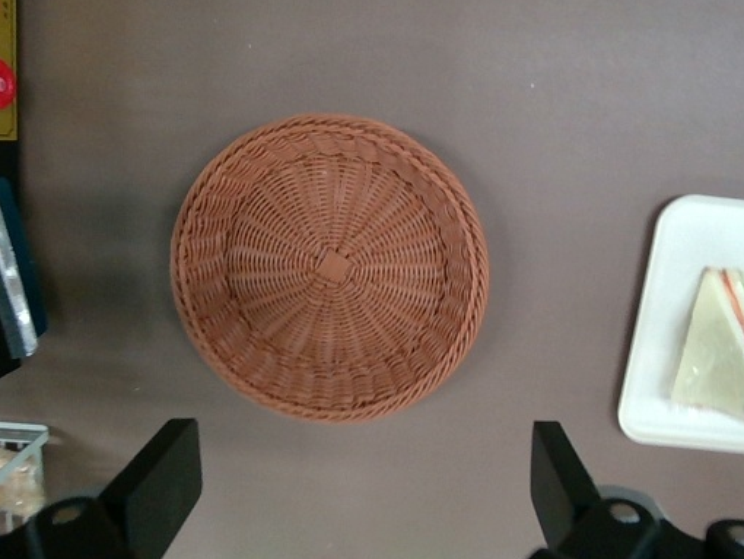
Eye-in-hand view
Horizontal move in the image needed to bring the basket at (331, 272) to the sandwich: right.
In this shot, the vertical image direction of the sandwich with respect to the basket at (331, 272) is down.
